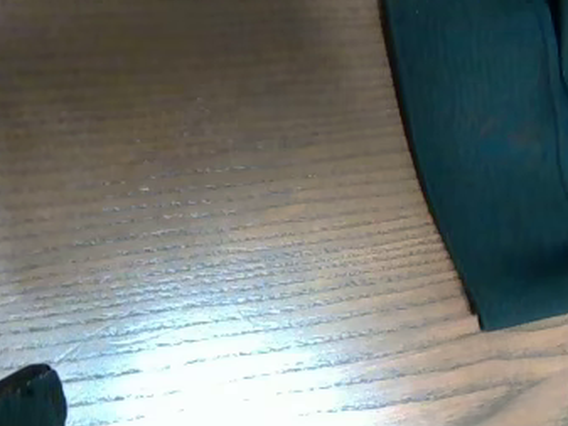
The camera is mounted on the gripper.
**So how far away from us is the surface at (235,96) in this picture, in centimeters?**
18.0 centimeters

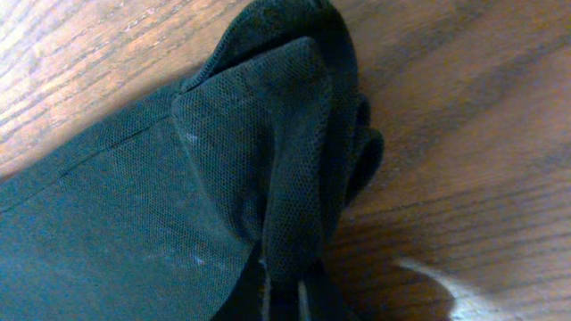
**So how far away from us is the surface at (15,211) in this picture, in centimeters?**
14.3 centimeters

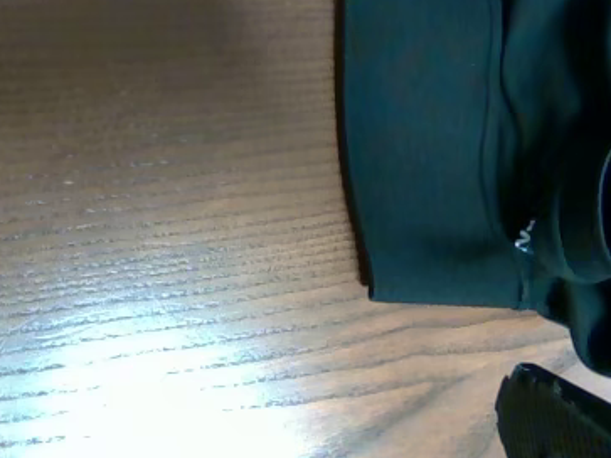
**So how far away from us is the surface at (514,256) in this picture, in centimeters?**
22.2 centimeters

